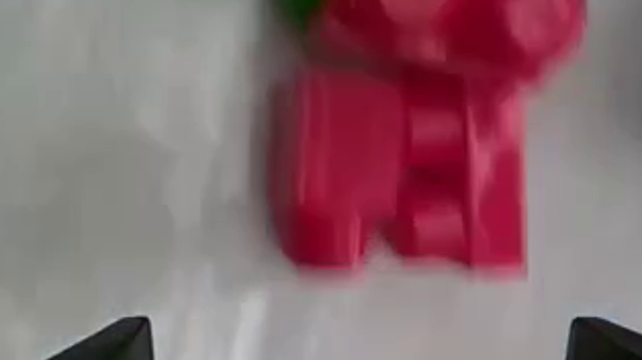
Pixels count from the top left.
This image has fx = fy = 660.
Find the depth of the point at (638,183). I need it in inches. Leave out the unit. 10.2
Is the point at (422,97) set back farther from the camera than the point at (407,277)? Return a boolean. false
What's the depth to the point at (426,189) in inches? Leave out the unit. 7.7
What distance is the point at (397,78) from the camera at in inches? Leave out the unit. 7.2
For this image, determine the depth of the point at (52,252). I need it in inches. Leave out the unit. 7.6
